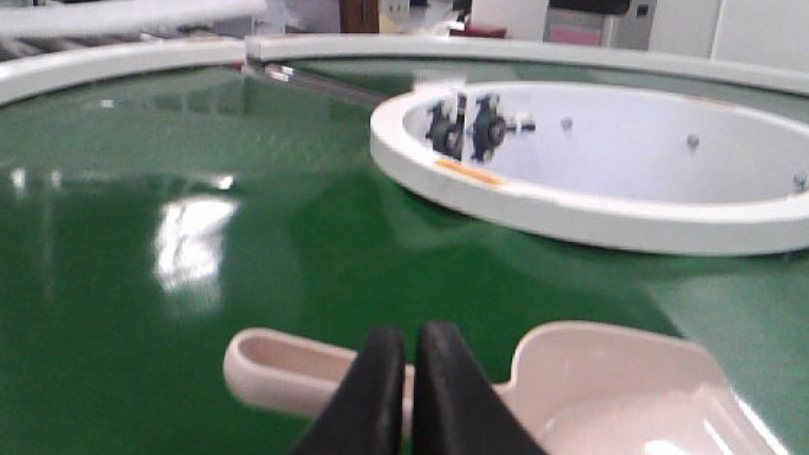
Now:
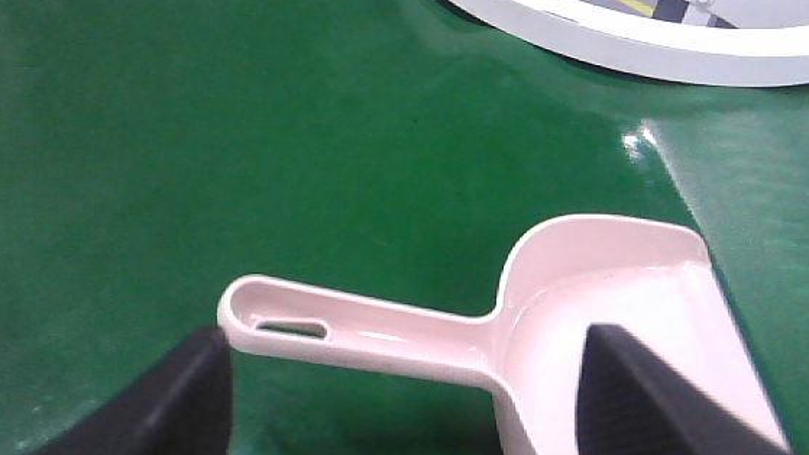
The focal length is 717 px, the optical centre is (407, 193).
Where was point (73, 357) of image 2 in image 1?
out of view
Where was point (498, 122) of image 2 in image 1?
[493, 287]
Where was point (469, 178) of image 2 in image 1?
[471, 330]
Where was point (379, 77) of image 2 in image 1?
[376, 257]
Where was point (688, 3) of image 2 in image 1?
hidden
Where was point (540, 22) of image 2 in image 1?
[522, 207]
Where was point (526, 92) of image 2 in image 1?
[517, 264]
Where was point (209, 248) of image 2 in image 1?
[207, 392]
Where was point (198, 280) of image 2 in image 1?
[195, 420]
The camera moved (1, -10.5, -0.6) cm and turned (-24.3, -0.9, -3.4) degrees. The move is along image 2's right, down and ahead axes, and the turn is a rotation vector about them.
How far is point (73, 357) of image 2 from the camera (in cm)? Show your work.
Same point in image 1: out of view, so can't triangulate
Estimated depth ≈ 36.6 cm
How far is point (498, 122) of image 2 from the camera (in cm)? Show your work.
Same point in image 1: (493, 287)
Lens distortion: small
Corrected for the turn = (493, 287) rotated by (24.3, 0.9, 3.4) degrees = (511, -18)
Parallax in y = -18 − 122 = -140 px
Pixels from centre = -18 − 193 = -211 px
Depth = (focal length × move down − pixels from centre × move ahead) / parallax = (717 × (-10.5) − (-211) × (-0.6)) / (-140) = (-7528.5 − 126.6) / (-140) = -7655.1 / (-140) = 54.7 cm
